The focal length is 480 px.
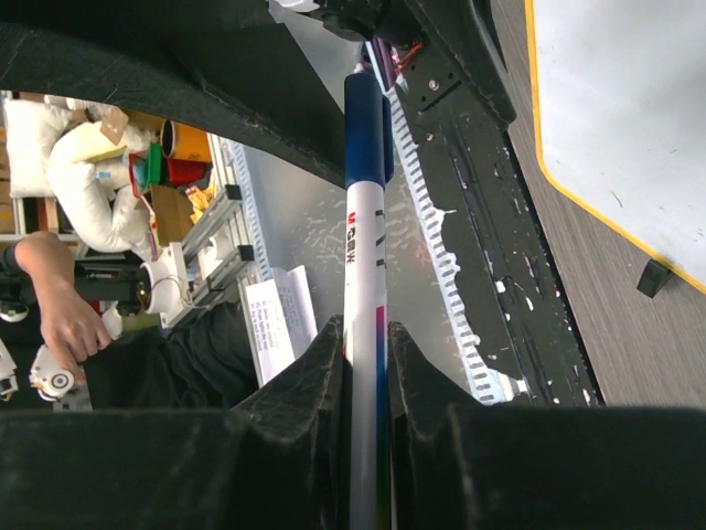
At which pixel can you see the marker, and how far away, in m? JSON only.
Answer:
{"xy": [365, 276], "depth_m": 0.111}

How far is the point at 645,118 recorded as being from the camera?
0.835ft

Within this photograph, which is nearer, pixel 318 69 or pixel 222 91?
pixel 222 91

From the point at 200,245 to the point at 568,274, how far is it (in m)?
0.766

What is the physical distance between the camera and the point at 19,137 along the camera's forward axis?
3157 millimetres

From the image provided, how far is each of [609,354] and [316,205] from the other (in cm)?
43.3

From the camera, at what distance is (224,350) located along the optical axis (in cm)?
102.7

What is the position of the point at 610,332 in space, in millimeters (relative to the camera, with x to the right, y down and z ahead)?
(208, 55, 373)

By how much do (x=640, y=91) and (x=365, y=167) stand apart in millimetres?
202

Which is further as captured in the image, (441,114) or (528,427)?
(441,114)

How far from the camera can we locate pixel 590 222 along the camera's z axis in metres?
0.383

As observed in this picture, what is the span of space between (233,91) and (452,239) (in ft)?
1.313

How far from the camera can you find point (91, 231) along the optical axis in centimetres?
298.8

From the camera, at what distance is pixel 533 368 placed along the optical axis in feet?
1.406

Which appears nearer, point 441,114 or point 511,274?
point 511,274

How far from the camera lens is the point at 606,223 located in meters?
0.373

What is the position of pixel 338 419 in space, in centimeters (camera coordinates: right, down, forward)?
(-0.3, 2.9, 9.0)

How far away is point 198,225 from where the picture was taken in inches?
37.83
